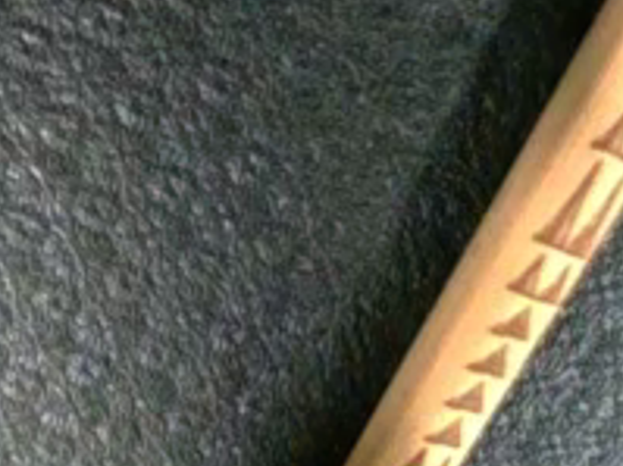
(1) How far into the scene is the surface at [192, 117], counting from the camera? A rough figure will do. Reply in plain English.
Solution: Depth: 8cm.
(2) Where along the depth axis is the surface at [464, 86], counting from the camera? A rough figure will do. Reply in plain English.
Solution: Approximately 8cm.
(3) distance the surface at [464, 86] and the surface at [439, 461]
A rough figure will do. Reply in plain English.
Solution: About 3cm apart.
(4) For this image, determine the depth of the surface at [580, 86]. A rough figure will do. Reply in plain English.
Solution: It's 7cm away.
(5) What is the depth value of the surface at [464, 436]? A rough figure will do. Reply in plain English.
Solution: It's about 8cm away.
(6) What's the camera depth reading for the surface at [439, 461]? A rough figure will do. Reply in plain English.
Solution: 8cm or so.
